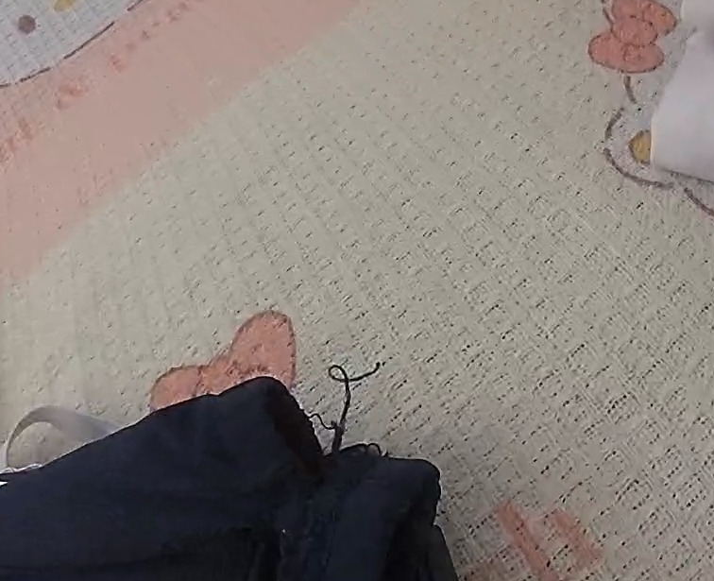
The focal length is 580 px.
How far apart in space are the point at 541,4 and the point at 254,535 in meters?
0.22

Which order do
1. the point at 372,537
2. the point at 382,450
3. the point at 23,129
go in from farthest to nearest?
the point at 23,129, the point at 382,450, the point at 372,537

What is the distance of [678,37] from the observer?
0.570 feet

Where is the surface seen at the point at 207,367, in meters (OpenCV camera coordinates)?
(-0.047, 0.024, 0.177)

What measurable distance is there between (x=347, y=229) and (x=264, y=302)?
0.04 m

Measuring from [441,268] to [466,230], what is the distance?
14 millimetres

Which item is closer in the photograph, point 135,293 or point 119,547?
point 119,547

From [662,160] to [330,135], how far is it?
0.12m

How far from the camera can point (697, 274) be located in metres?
0.13

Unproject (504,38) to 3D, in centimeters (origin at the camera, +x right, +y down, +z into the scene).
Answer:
(5.6, -9.9, 20.6)

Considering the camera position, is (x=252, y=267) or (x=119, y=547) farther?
(x=252, y=267)

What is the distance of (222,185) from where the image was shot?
220mm

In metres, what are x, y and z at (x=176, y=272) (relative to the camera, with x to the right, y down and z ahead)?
(-0.066, -0.008, 0.206)

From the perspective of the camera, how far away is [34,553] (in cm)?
12.3

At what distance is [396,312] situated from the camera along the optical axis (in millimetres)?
160

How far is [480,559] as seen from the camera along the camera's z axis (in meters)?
0.12

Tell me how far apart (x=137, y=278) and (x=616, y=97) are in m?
0.18

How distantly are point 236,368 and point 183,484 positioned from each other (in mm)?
57

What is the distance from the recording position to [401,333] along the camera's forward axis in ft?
0.51

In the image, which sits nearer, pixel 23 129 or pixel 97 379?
pixel 97 379

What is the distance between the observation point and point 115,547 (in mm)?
119

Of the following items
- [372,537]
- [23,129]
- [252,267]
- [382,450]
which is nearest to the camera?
[372,537]

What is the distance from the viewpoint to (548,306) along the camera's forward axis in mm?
144
